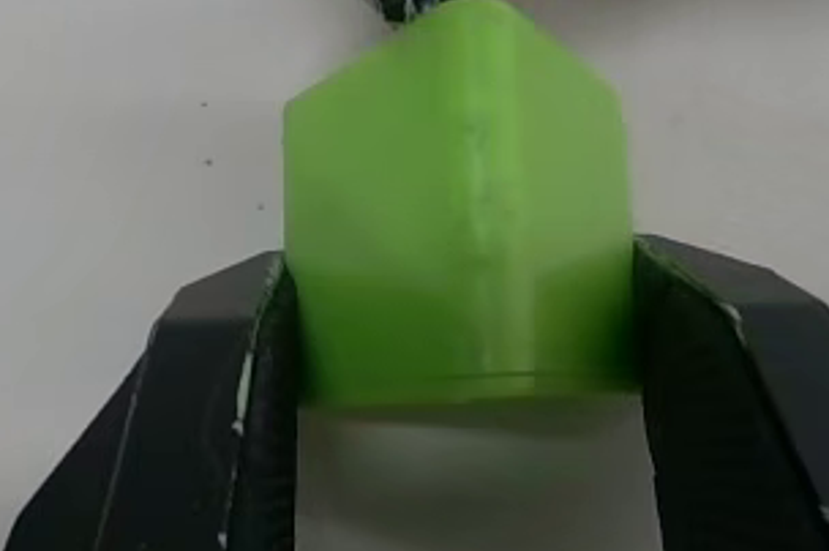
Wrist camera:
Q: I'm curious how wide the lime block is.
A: approximately 3 cm
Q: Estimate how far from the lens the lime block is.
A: approximately 8 cm
